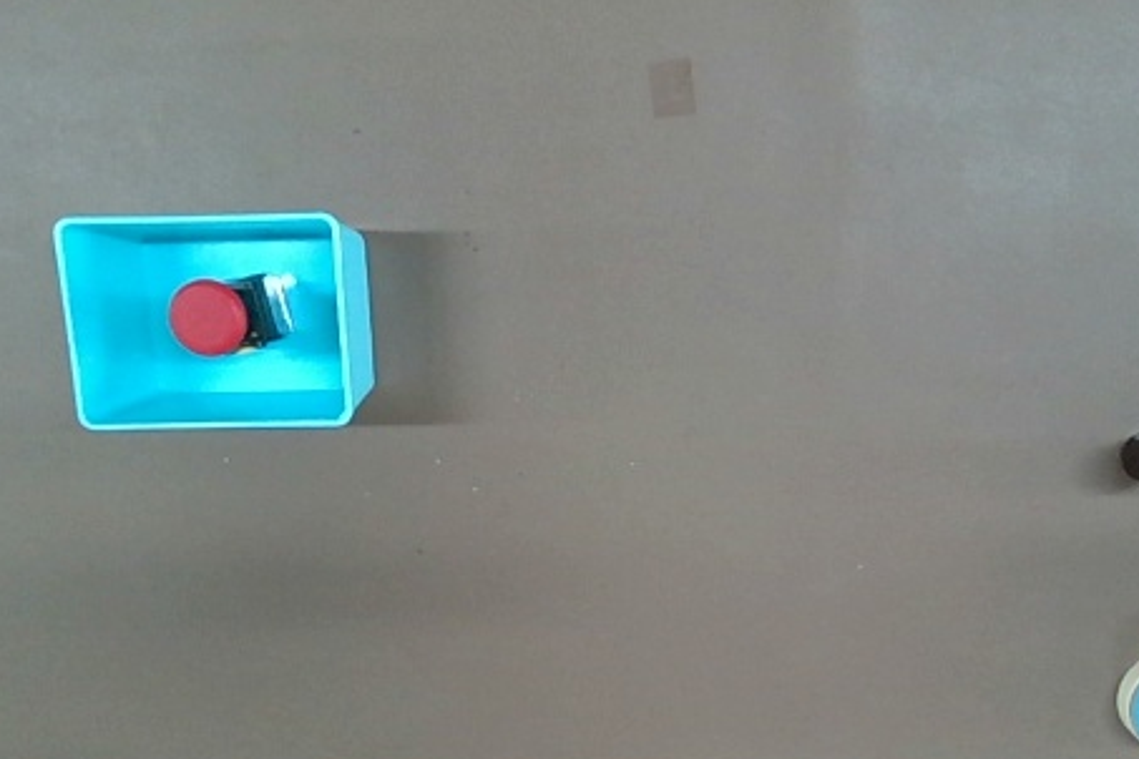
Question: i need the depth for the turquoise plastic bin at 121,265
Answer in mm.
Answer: 530 mm

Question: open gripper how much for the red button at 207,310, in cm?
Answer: 3.9 cm

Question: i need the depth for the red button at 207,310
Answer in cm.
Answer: 48.3 cm

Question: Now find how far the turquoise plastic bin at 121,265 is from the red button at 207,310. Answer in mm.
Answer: 89 mm

